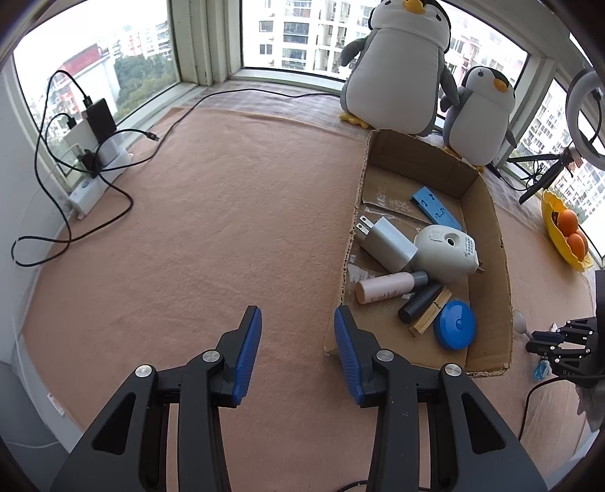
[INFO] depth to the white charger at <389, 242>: 0.194 metres
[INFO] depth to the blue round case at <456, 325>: 0.176 metres
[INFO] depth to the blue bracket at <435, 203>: 0.255 metres
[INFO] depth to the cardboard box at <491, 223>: 0.200 metres
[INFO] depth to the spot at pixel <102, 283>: 0.190 metres
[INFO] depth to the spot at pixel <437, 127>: 0.386 metres
